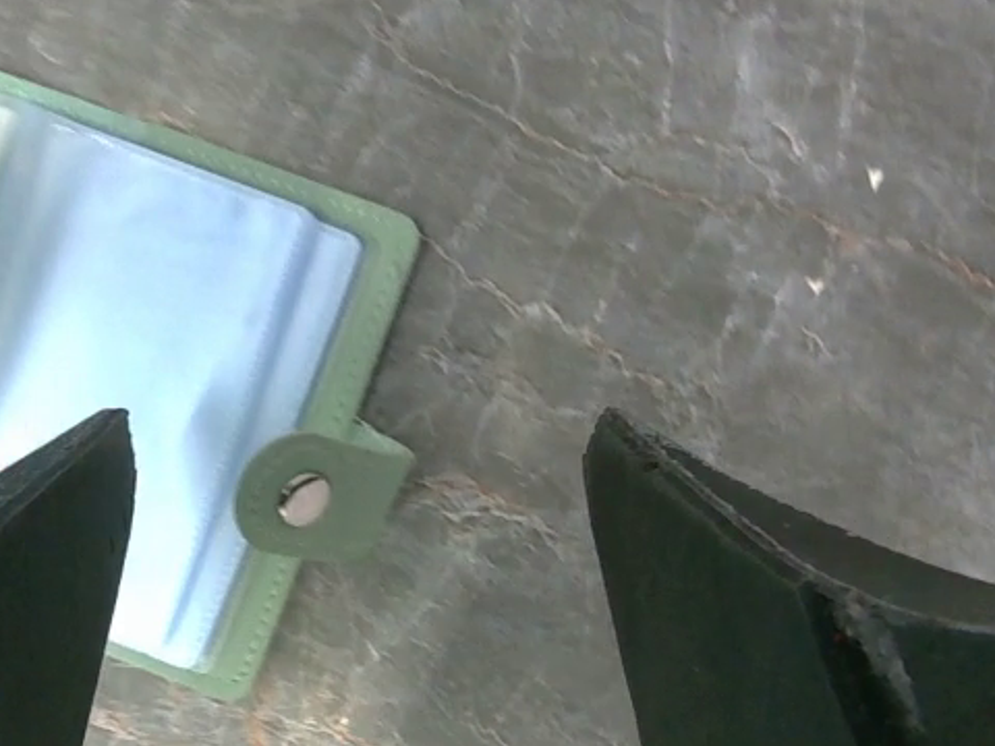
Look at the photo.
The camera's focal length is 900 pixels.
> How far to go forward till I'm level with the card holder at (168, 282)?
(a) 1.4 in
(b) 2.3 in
a
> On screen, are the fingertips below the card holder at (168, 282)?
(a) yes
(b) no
a
